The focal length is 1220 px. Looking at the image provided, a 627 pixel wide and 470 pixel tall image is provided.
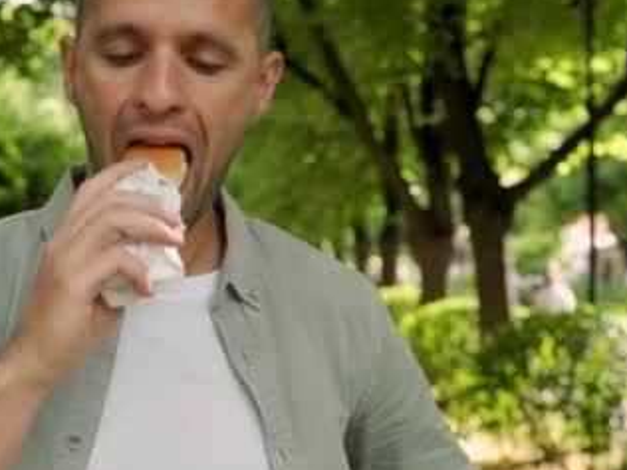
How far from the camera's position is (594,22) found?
1521 cm

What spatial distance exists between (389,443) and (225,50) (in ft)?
2.43

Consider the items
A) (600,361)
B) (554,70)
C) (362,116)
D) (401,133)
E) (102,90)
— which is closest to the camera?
(102,90)

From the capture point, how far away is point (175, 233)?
1.52 meters

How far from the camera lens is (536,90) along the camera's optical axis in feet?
60.1

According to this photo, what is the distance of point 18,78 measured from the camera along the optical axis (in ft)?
43.4

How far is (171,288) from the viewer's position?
6.94 feet

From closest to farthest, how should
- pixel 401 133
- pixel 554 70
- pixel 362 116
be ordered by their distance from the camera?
pixel 362 116 < pixel 554 70 < pixel 401 133

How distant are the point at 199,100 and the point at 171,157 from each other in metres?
0.12

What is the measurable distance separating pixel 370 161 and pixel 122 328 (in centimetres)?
2038

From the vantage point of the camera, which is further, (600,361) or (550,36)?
(550,36)

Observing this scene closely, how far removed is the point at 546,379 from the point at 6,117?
12.1 metres

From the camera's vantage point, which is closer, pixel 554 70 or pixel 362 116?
pixel 362 116

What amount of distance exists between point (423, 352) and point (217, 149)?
46.4 feet

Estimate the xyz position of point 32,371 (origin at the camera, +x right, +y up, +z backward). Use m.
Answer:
(-0.36, -0.17, -1.54)

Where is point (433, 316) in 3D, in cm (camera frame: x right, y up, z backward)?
(158, -108, -1624)

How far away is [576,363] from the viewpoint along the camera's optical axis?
11322 millimetres

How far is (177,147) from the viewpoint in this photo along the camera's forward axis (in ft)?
6.32

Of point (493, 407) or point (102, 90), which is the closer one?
point (102, 90)

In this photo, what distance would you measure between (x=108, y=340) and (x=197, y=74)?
0.45m

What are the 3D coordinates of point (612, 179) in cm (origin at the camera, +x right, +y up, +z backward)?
(1086, 203, -4512)

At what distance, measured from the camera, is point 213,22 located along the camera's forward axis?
194cm

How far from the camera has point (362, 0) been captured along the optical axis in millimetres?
12386
